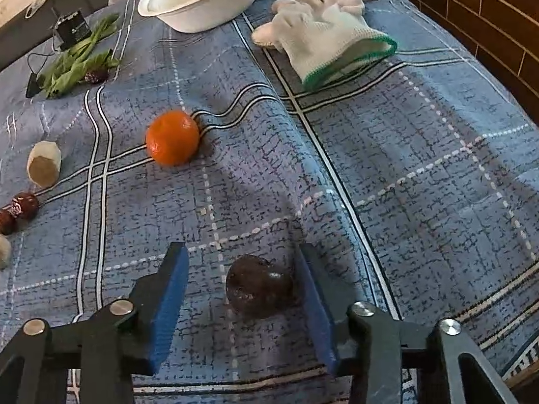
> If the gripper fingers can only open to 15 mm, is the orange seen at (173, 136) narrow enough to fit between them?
nope
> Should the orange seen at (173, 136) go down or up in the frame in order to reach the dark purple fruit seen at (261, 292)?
down
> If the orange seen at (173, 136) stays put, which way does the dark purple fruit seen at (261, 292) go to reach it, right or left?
left
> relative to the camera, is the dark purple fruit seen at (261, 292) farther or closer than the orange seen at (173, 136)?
closer
